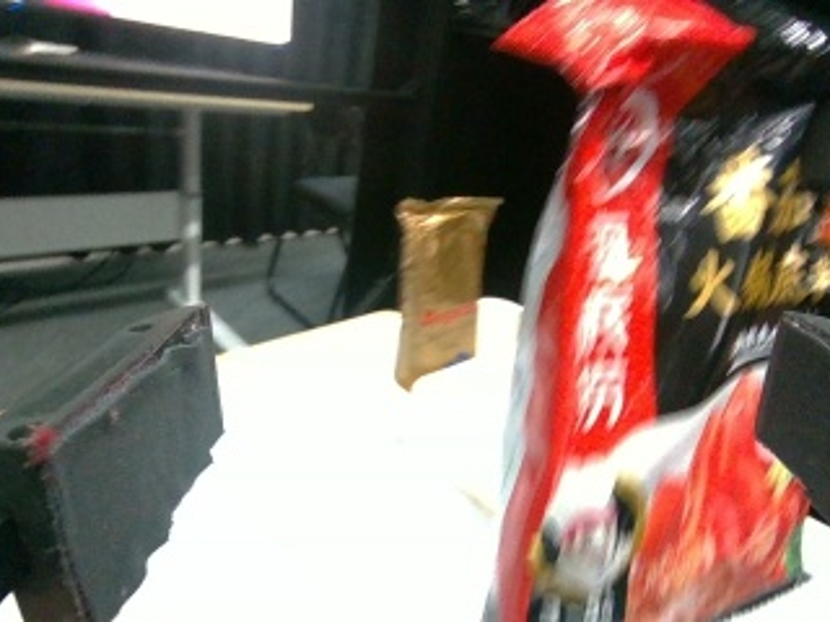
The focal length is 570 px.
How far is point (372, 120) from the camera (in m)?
1.420
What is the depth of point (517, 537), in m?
0.156
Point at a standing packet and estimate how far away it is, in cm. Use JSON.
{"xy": [444, 288], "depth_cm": 43.2}
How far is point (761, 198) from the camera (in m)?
0.165
